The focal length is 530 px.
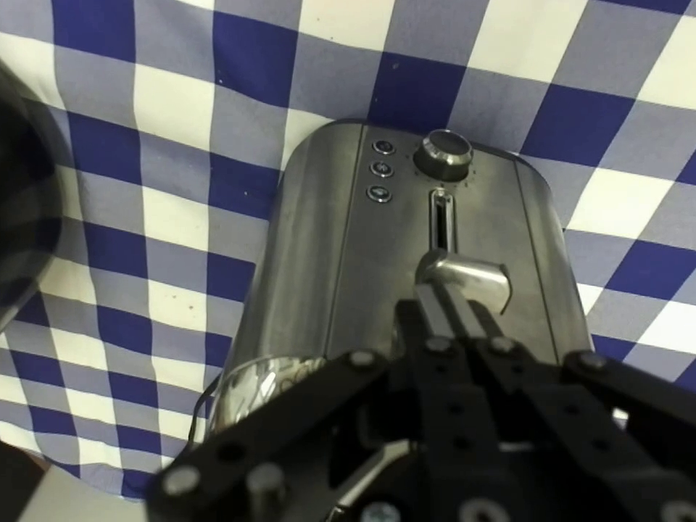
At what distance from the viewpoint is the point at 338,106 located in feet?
0.96

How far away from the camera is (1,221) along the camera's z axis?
27.9 cm

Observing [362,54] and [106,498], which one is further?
[106,498]

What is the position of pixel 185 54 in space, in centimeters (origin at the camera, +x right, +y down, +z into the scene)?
(-8.7, -11.1, 28.3)

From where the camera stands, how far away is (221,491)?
8.2 centimetres

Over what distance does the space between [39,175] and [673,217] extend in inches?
14.45

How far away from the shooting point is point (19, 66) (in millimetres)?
296

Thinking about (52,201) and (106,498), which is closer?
(52,201)

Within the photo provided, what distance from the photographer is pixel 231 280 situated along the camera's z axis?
37.9cm

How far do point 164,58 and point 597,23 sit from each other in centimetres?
21.9

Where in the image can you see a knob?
(445, 154)

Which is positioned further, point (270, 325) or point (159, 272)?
point (159, 272)

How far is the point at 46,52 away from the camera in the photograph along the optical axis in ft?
0.95

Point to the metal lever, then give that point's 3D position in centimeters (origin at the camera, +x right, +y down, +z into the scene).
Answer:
(481, 280), at (4.3, 0.6, 17.1)

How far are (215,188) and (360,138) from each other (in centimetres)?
11.3

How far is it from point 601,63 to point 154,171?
25.7 centimetres

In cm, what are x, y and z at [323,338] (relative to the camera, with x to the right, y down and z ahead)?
(-0.8, 2.7, 18.1)

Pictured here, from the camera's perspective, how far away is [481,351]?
129 millimetres

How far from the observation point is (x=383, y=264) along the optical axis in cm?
20.7
